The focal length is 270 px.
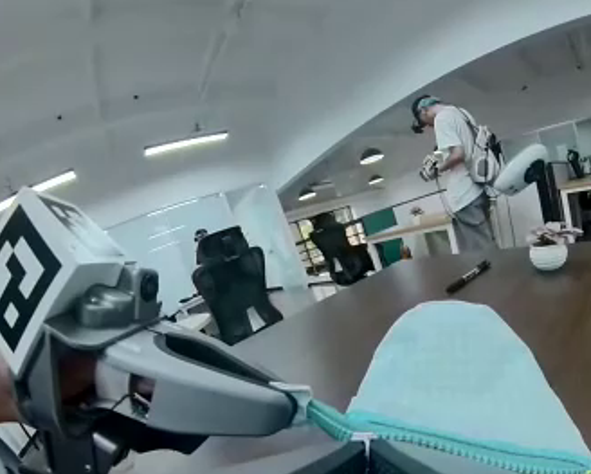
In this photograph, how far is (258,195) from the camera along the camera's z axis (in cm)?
552.5

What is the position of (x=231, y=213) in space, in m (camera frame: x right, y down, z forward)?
(-1.195, -0.450, 5.331)

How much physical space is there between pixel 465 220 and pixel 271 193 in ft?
14.078

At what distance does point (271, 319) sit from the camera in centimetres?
189.3

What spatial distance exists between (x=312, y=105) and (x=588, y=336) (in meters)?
4.479

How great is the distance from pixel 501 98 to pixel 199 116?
200.91 inches

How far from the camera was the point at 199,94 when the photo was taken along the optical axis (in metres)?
4.140

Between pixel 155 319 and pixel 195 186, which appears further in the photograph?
pixel 195 186

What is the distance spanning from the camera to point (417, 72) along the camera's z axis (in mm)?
2623

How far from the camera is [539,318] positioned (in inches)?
8.22

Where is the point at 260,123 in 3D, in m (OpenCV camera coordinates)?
(-0.694, -2.114, 5.244)

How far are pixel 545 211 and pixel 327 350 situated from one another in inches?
102.43

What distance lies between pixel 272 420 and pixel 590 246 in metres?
0.592

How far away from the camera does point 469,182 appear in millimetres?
1601

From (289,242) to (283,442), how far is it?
5.338m

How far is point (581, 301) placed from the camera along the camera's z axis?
19.4cm

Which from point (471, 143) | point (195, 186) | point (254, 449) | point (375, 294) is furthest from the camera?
point (195, 186)

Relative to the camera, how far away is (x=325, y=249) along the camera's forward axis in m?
3.101

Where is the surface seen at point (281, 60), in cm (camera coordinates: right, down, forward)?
(-29.9, -261.6, 397.1)

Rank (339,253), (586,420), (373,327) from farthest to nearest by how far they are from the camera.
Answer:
(339,253) > (373,327) > (586,420)

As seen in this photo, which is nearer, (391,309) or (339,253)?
(391,309)

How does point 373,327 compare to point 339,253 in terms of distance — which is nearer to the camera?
point 373,327

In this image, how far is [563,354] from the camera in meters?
0.143
